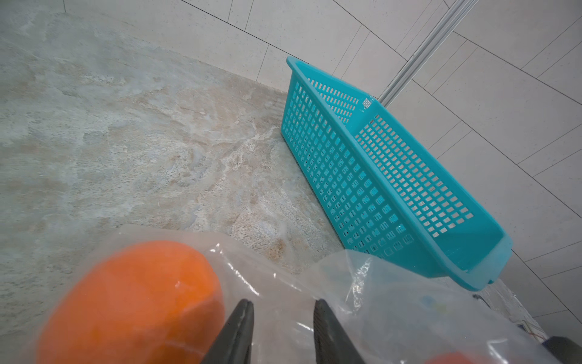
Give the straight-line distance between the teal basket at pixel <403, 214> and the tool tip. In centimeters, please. About 13.4 centimeters
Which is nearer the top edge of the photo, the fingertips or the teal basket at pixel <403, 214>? The teal basket at pixel <403, 214>
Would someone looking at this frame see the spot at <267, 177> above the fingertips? Yes
